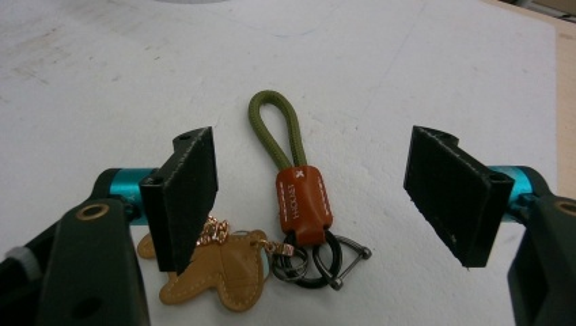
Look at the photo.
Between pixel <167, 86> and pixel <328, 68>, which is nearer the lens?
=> The closer one is pixel <167, 86>.
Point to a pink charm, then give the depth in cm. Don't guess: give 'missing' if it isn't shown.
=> missing
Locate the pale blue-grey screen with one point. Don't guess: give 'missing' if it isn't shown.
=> missing
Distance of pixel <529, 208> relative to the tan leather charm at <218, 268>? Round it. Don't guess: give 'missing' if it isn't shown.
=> About 11cm.
